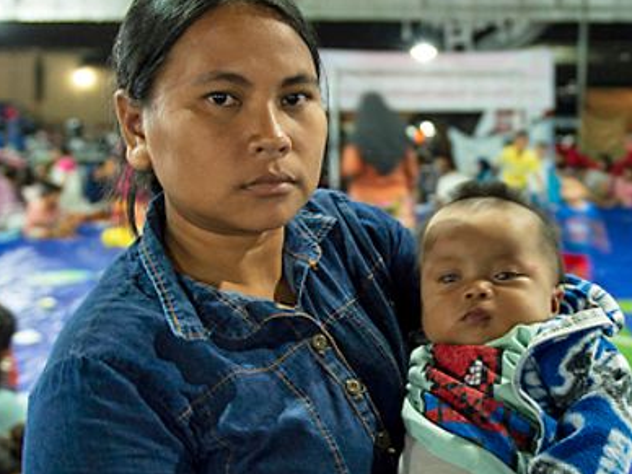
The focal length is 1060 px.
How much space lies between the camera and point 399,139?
9109mm

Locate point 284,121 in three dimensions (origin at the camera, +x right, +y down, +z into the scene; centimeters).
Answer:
(-4, -14, 128)

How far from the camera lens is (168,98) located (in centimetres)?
127

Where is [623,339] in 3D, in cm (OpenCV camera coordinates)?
(226, 76, 758)

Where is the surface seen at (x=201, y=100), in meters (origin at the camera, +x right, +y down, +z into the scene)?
(-0.13, -0.16, 1.25)

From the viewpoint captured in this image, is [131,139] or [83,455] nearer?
[83,455]

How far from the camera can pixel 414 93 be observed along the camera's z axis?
1312 cm

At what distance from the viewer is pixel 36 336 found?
300 inches

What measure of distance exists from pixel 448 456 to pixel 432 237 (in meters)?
0.42

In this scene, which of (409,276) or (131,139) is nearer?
(131,139)

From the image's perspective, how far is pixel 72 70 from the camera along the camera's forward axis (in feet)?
88.2

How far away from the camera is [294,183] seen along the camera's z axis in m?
1.29

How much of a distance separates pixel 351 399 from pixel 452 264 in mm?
372

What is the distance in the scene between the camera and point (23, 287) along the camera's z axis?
966 cm

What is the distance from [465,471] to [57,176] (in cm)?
1395

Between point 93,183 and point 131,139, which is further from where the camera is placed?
point 93,183

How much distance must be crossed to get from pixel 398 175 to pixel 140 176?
726 cm

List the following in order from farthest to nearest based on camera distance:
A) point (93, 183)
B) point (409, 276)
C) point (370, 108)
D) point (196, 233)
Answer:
point (93, 183)
point (370, 108)
point (409, 276)
point (196, 233)

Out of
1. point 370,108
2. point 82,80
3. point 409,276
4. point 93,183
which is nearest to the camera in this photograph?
point 409,276

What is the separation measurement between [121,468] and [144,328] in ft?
0.52

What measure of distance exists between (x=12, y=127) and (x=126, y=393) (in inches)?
889

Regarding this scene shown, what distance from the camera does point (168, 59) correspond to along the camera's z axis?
4.16 ft

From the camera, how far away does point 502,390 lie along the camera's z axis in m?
1.47
